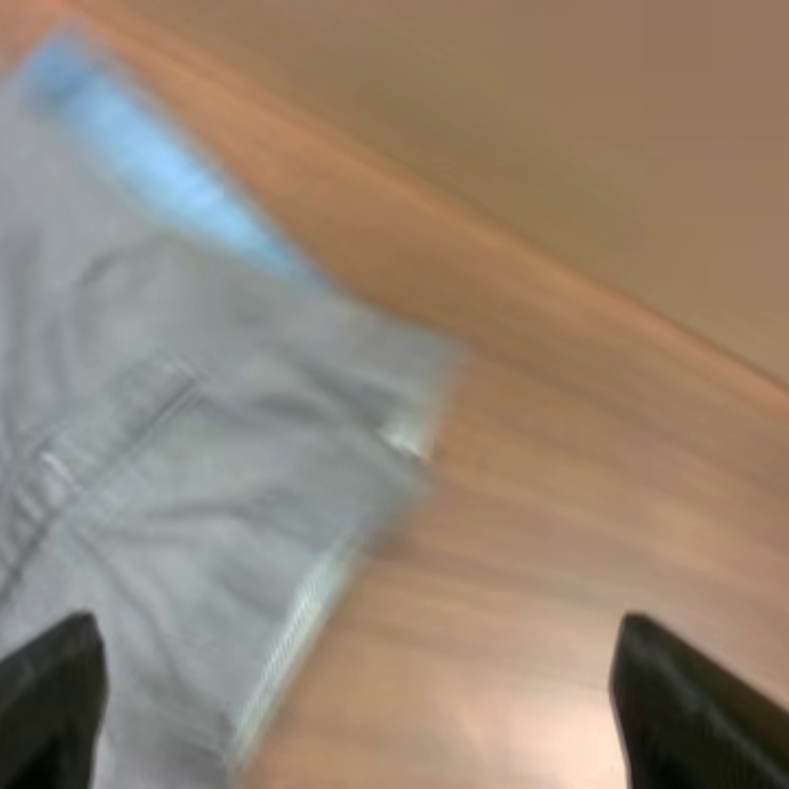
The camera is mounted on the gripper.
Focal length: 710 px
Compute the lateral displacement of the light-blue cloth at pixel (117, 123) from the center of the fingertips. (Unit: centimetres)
11.1 cm left.

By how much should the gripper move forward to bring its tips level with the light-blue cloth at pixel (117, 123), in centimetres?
26.6 cm.

